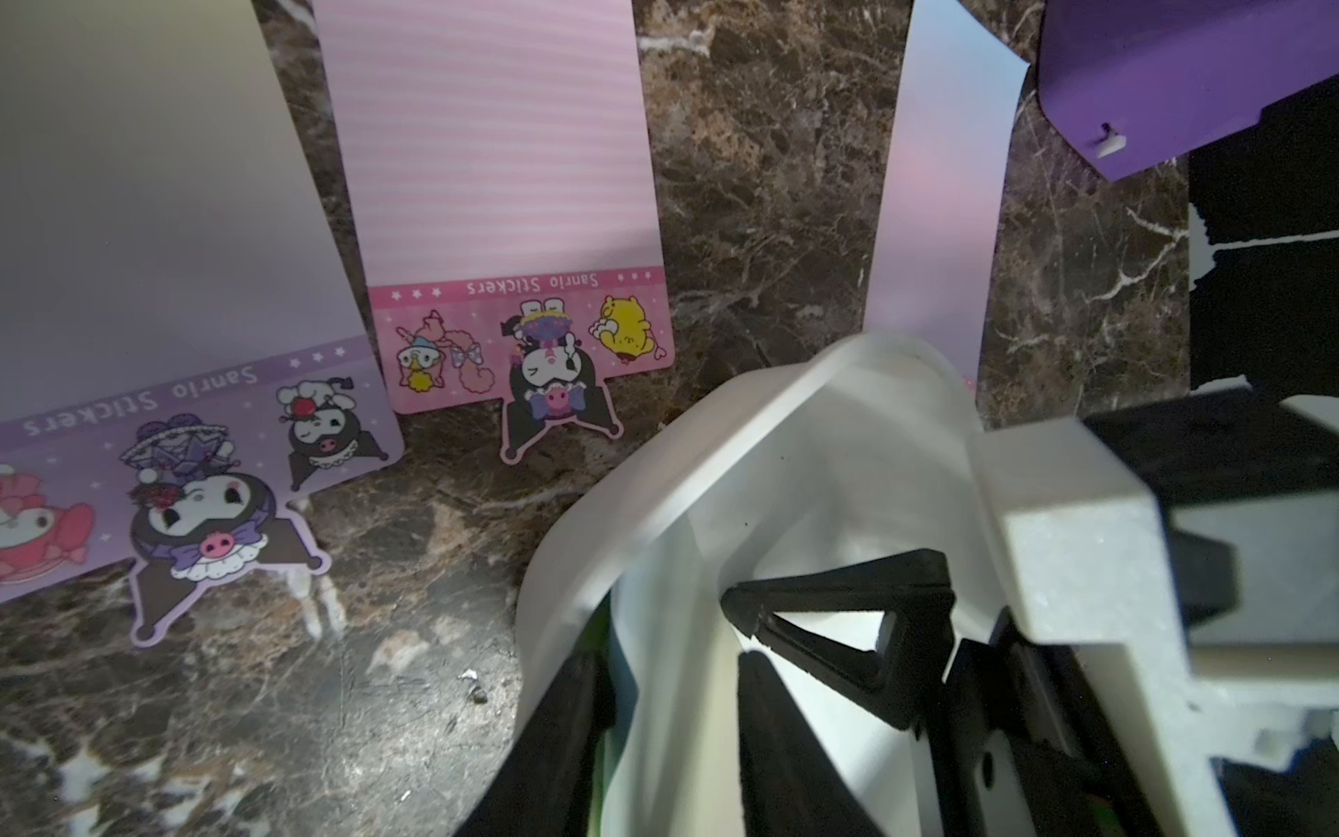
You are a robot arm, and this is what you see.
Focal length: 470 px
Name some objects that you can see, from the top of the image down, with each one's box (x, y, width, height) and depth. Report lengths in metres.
- pink sticker sheet: [317, 0, 357, 463], 0.145 m
- purple sticker sheet: [0, 0, 403, 644], 0.115 m

